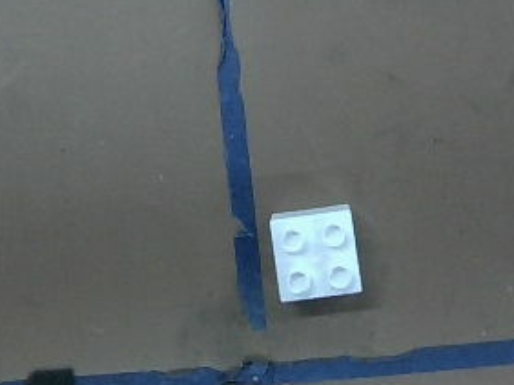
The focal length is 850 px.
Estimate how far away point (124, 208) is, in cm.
35.0
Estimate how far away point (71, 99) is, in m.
0.352
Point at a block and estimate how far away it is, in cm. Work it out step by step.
Pixel: (314, 243)
Edge pixels: (309, 210), (321, 297)
Span in the image = sqrt((321 - 309)**2 + (297 - 210)**2) = 88 px
Real span ~ 3.3 cm
Depth = focal length * real span / span in the image = 850 * 3.3 / 88 = 31.9 cm
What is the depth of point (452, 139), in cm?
34.0
